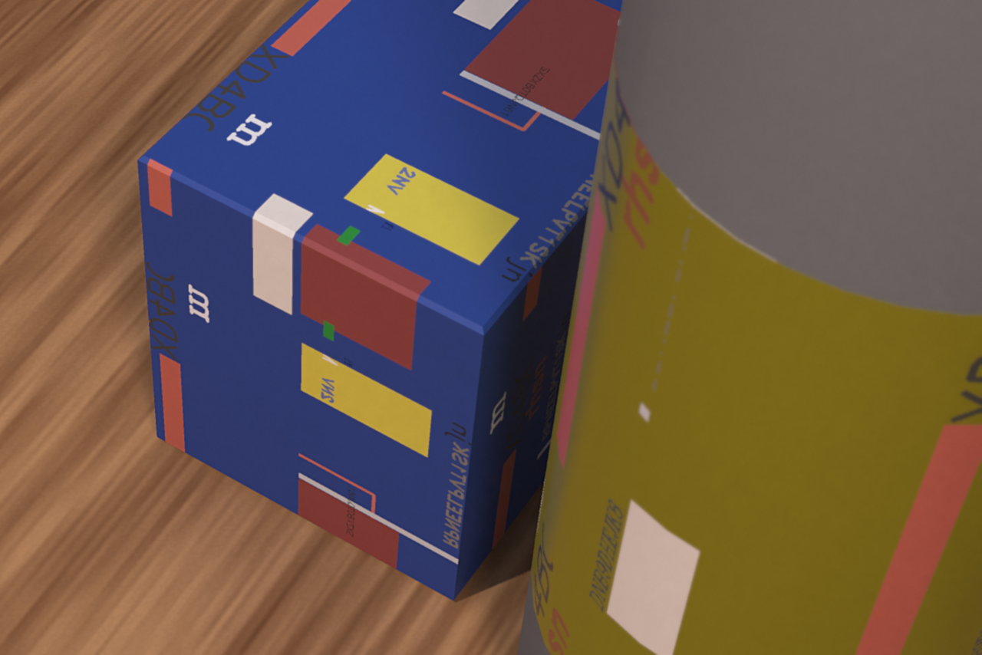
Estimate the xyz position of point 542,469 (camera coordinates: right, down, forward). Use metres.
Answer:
(0.010, 0.027, 0.391)

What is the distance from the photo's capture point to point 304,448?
14.57 inches

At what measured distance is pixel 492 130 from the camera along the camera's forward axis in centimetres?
35.0

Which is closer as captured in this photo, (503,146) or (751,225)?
(751,225)

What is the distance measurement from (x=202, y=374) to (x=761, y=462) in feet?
0.476

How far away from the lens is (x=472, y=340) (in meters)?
0.324

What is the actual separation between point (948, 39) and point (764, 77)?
2.2 cm

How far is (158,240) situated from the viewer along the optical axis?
0.352 metres

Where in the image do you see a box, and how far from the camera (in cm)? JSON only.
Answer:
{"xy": [380, 265], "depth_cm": 32.8}

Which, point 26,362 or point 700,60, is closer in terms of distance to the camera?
point 700,60

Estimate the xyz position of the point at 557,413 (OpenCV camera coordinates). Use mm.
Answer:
(10, 12, 303)

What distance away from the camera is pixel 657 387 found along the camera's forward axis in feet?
0.853

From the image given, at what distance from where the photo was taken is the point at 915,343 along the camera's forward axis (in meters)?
0.232

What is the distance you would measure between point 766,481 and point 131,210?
0.213 meters

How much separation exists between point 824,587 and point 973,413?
0.038m

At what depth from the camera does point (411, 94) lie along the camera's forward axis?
355 mm

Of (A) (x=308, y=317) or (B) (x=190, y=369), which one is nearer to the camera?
(A) (x=308, y=317)

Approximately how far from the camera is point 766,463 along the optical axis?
0.836 ft
